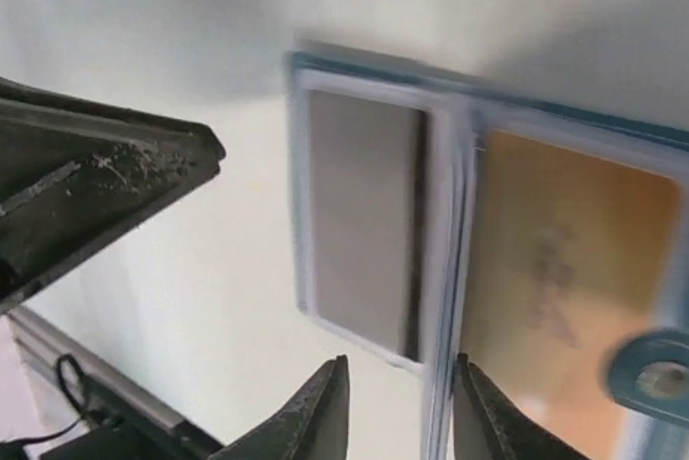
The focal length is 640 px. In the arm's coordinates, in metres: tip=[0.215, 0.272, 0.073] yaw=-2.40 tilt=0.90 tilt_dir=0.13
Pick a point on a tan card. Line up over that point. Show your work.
Tan card: pixel (578, 215)
Where the gripper would land: (518, 313)
Error right in the picture ≈ 0.016 m
Error up in the picture ≈ 0.032 m
Picture right, in the arm's axes = (cos(yaw), sin(yaw)) = (cos(-2.40), sin(-2.40)) = (-0.737, -0.675)
Picture up, in the arm's axes = (-sin(yaw), cos(yaw)) = (0.675, -0.737)
Move = error right * picture right + error up * picture up = 0.016 * (-0.737, -0.675) + 0.032 * (0.675, -0.737) = (0.010, -0.034) m
Goal = tip + move = (0.215, 0.272) + (0.010, -0.034) = (0.225, 0.238) m
Distance to move = sqrt(0.010^2 + (-0.034)^2) = 0.035 m
Lined up already (within 0.02 m)? 0.035 >= 0.02, so no
